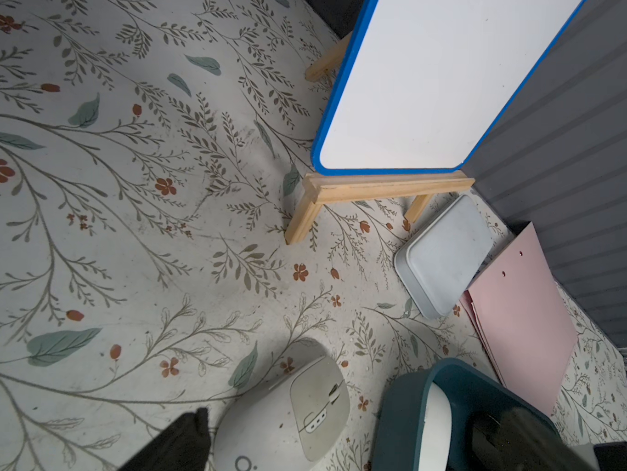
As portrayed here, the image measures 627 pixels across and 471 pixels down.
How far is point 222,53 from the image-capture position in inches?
13.30

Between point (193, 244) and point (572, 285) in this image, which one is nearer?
point (193, 244)

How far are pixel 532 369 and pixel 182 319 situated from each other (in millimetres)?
491

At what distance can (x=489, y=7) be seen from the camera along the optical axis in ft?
0.647

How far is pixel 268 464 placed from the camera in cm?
19.8

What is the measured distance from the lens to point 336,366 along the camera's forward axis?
260 mm

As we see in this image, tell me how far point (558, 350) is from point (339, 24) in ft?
2.035

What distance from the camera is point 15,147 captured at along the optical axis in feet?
0.732

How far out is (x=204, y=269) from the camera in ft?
0.830

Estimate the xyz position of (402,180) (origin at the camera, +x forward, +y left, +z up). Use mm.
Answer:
(275, -82, 46)

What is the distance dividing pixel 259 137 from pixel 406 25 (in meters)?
0.182

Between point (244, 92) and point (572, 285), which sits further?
point (572, 285)

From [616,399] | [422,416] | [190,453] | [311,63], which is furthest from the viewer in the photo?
[616,399]

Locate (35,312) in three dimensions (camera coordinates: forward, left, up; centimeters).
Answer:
(19.8, 16.0, -4.2)

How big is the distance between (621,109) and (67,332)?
645 millimetres

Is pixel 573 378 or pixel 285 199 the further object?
pixel 573 378

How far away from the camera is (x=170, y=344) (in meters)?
0.224

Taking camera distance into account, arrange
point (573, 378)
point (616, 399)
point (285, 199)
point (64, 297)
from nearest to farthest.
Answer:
point (64, 297)
point (285, 199)
point (573, 378)
point (616, 399)

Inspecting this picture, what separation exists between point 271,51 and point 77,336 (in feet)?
1.062

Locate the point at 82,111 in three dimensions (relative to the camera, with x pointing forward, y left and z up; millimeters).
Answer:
(250, 165, 83)

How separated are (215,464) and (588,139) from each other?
1.981ft

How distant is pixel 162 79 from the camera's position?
0.959 feet

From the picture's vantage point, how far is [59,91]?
0.248 m
